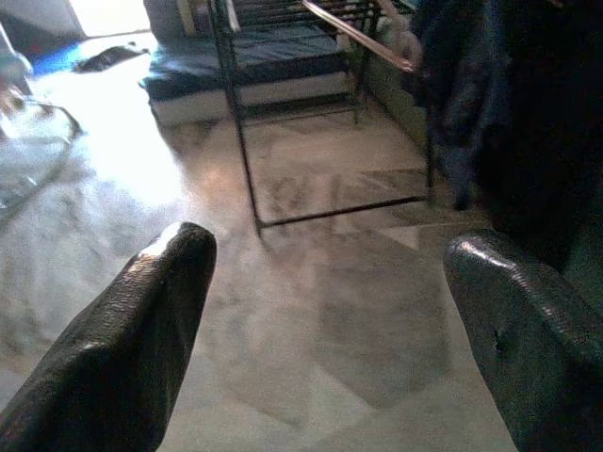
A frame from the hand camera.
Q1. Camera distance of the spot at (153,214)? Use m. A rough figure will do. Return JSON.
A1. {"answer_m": 1.25}

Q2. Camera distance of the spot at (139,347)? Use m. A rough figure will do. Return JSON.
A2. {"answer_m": 0.06}

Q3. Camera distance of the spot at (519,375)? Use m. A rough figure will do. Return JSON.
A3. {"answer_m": 0.07}

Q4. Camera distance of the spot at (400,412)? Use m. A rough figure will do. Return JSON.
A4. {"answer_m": 0.79}

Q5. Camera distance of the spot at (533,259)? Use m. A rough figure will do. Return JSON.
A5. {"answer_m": 0.07}

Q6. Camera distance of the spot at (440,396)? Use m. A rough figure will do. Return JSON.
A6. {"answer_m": 0.80}

